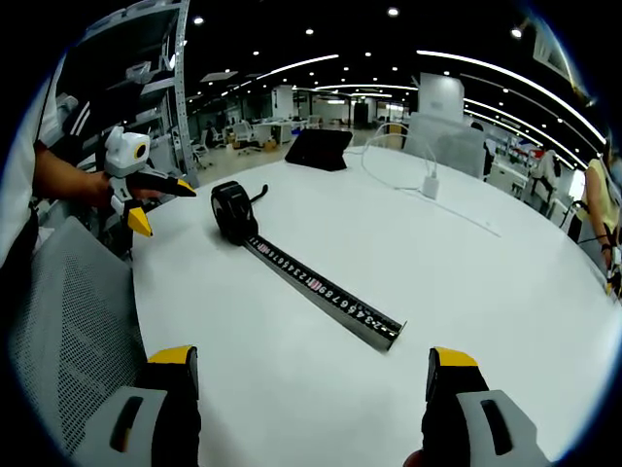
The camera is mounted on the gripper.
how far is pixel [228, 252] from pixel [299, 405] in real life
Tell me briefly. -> Estimated: 22.4 cm.
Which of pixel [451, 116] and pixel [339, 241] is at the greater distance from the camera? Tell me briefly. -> My answer is pixel [451, 116].
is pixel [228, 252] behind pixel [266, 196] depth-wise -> No
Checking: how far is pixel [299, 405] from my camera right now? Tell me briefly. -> Estimated at 12.7 cm.
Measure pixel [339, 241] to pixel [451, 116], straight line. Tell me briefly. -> Somewhere around 584.3 cm.
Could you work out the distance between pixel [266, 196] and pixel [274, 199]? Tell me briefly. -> It comes to 3.1 cm.
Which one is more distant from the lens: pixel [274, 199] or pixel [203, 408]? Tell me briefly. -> It would be pixel [274, 199].
